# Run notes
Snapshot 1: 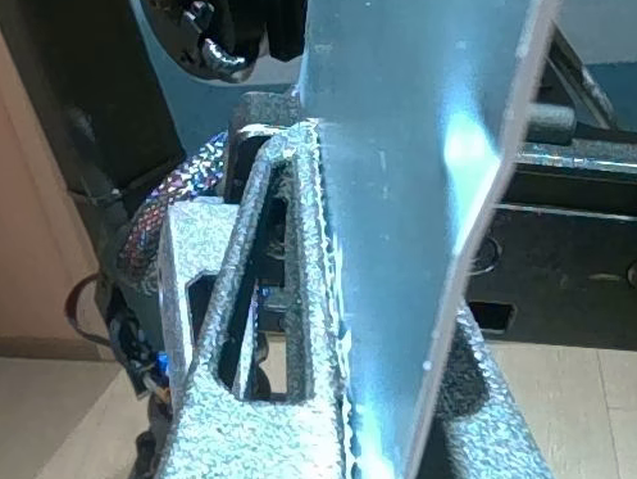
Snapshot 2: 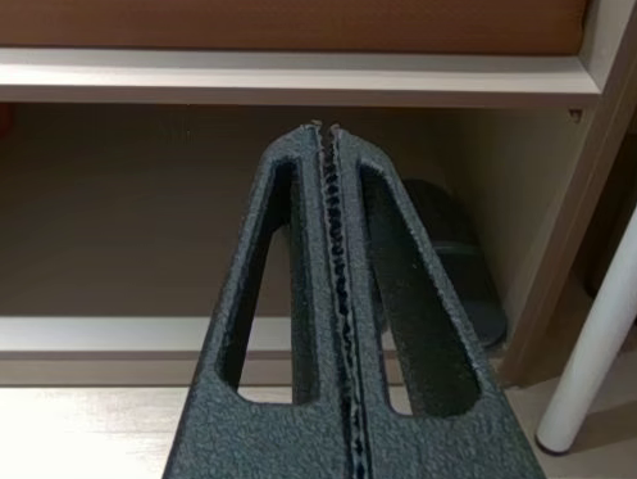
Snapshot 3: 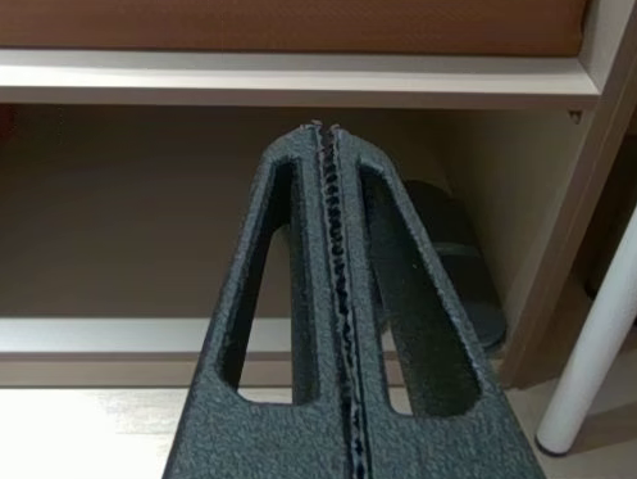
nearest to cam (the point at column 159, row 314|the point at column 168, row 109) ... The point at column 159, row 314
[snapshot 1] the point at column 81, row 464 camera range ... 103.1 cm
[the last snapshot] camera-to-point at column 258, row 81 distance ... 70.3 cm
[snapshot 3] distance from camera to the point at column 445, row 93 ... 72.2 cm
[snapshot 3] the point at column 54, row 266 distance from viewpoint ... 100.6 cm
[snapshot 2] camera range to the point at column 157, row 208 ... 108.8 cm
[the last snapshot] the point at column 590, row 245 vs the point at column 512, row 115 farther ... The point at column 590, row 245
